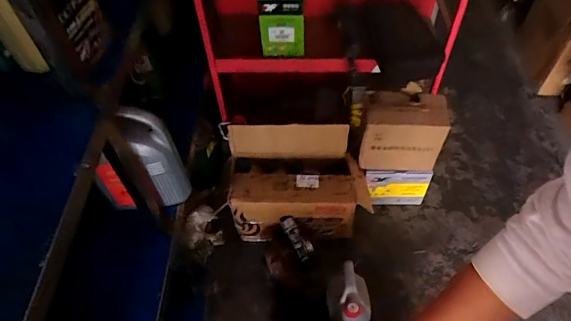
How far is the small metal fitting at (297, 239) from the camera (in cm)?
143.7
